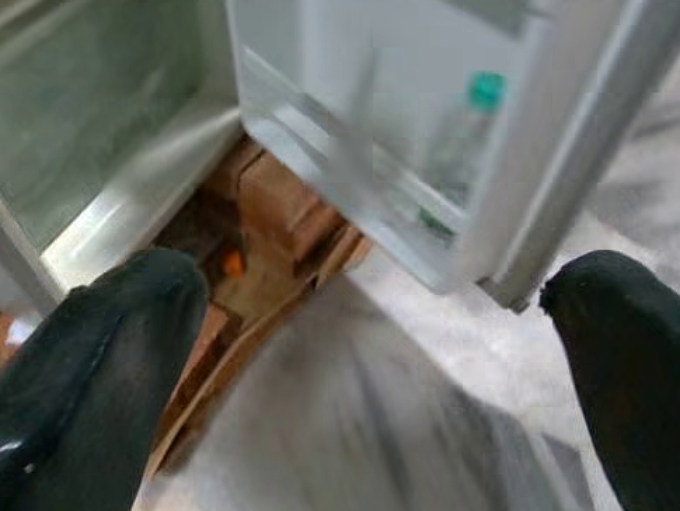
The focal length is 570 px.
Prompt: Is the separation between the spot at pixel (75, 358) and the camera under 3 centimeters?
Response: no

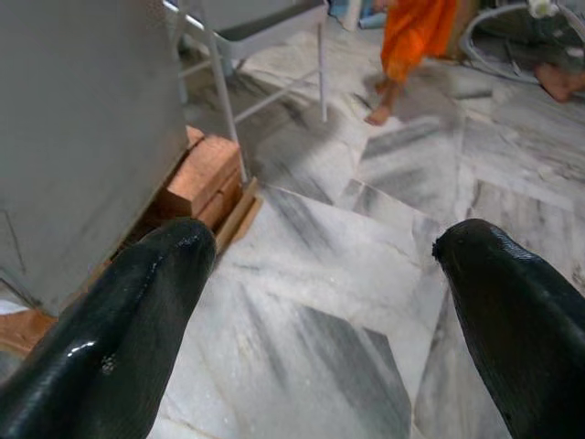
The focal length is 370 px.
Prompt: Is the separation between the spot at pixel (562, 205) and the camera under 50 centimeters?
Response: no

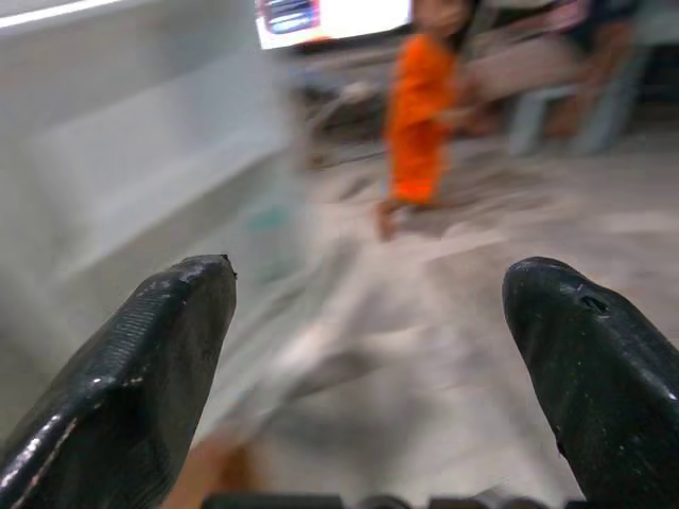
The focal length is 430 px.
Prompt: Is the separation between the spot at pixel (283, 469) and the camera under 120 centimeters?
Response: yes

